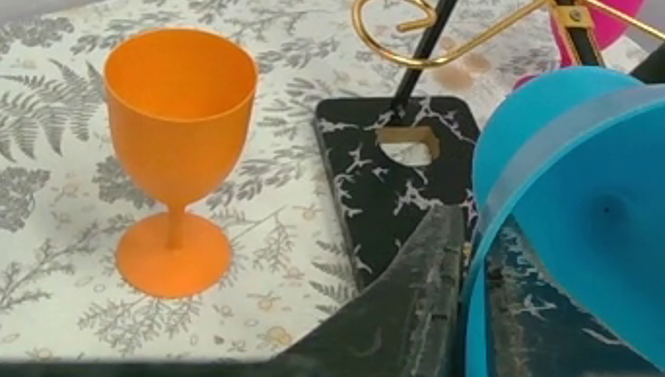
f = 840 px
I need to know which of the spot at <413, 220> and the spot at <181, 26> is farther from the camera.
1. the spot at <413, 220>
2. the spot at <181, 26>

2.

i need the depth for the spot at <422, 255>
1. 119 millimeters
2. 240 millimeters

1.

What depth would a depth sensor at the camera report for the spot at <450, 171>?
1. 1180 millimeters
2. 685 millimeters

2.

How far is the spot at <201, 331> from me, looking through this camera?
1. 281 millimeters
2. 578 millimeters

2.

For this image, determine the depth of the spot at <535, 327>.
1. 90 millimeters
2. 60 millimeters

1.

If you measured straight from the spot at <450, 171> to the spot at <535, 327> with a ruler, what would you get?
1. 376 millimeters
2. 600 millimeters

2.

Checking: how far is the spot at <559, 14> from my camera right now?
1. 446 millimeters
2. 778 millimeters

1.

